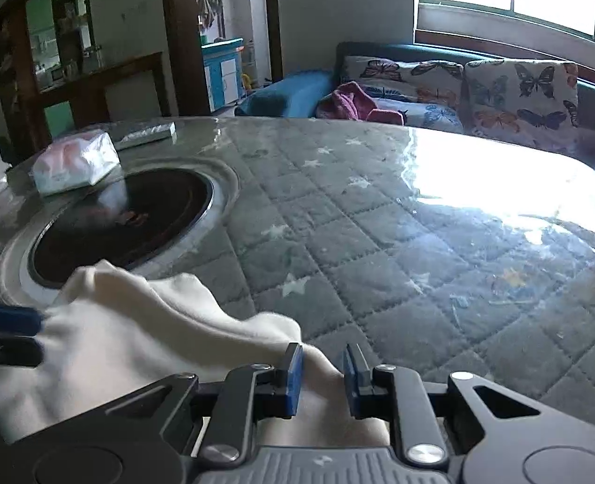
Prompt: In terms of distance from the camera, does point [327, 94] exceed the tissue pack located at [73, 162]? Return a boolean.
Response: True

Prompt: In terms of distance from the camera, does point [400, 51] exceed the remote located at [144, 133]? Return a boolean.
Response: True

Prompt: In terms of distance from the camera, does the grey quilted table cover located at [417, 247] exceed point [459, 108]? Return a boolean.
Response: False

